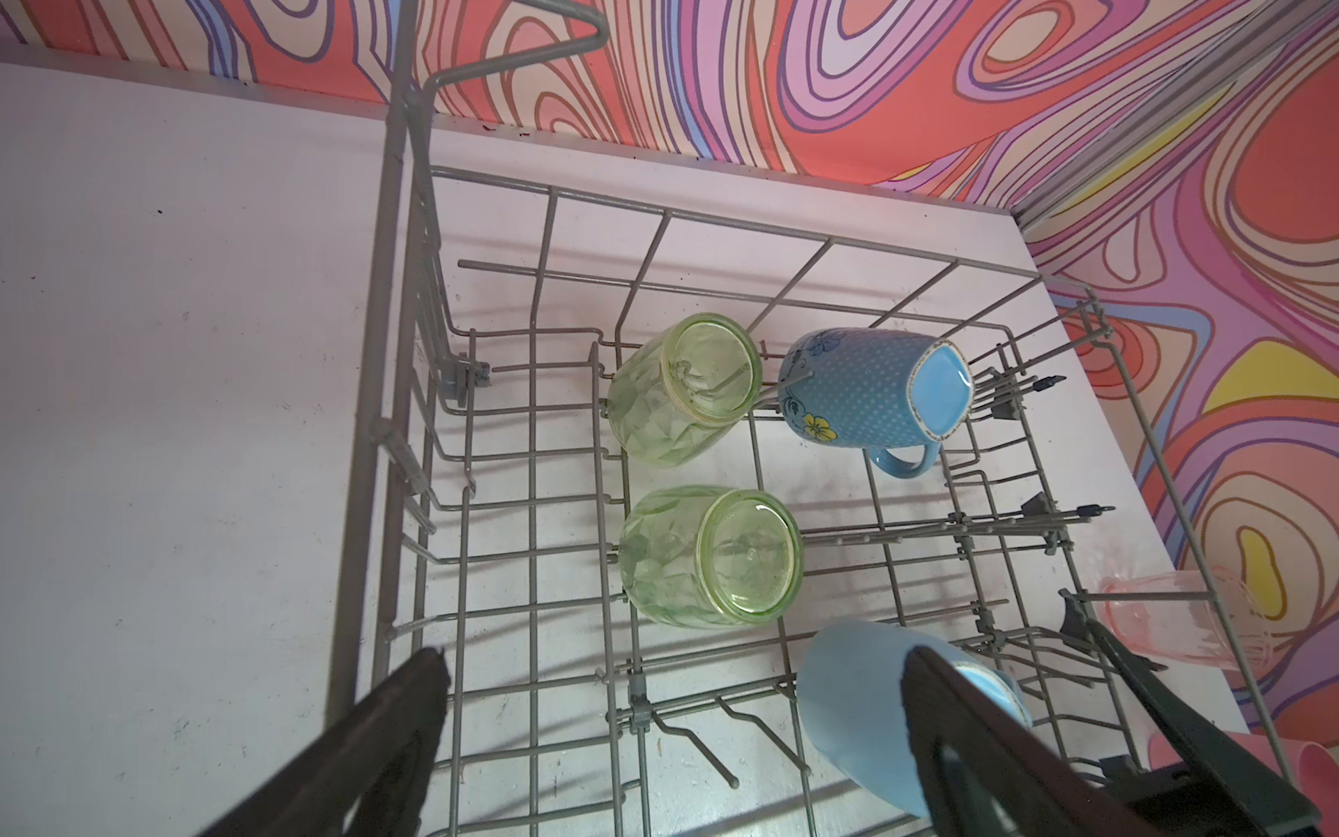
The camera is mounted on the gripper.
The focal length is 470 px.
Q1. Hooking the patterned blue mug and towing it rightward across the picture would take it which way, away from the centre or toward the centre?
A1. Away from the centre.

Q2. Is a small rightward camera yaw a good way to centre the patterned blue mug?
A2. Yes.

